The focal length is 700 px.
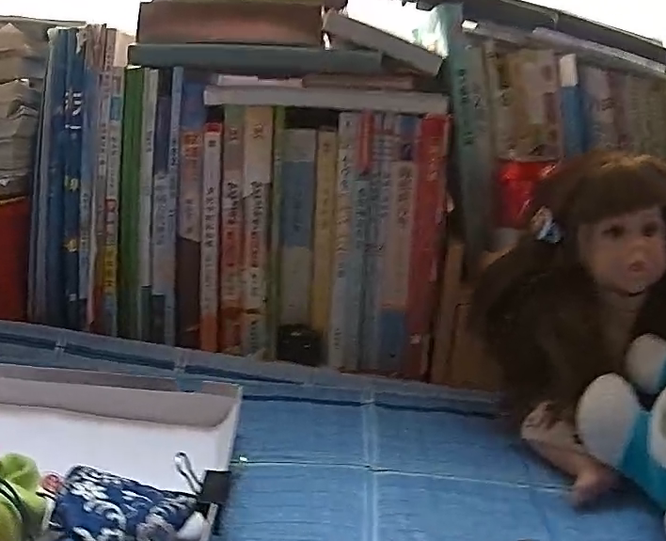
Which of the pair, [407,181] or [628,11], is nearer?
[407,181]

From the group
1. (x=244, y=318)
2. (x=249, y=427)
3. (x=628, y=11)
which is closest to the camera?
(x=249, y=427)

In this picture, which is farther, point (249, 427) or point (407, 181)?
point (407, 181)

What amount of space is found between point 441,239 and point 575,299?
0.135 meters

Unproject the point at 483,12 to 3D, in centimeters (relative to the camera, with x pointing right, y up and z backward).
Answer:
(13.4, 23.5, -59.5)

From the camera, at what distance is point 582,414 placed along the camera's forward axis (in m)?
0.448

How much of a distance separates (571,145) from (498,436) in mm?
275

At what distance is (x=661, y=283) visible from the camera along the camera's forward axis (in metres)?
0.479

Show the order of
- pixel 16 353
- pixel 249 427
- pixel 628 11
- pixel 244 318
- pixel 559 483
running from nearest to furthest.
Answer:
pixel 559 483, pixel 249 427, pixel 16 353, pixel 244 318, pixel 628 11

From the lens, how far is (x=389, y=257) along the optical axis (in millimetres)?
615

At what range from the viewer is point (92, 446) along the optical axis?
0.432 metres

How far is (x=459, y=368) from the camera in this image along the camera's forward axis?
593 millimetres

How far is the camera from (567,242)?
1.618ft

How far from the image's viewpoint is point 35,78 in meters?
0.567

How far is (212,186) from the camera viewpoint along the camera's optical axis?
23.76 inches

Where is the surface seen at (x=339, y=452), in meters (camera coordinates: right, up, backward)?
(0.004, -0.121, -0.461)

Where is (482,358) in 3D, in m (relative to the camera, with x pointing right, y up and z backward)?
(0.127, -0.072, -0.584)

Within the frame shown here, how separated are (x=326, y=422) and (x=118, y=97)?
1.058 ft

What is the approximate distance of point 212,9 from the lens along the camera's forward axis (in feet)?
1.937

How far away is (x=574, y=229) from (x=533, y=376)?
113 mm

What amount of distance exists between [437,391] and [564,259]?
160mm

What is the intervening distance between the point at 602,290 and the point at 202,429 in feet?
0.993

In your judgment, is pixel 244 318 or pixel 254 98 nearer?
pixel 254 98
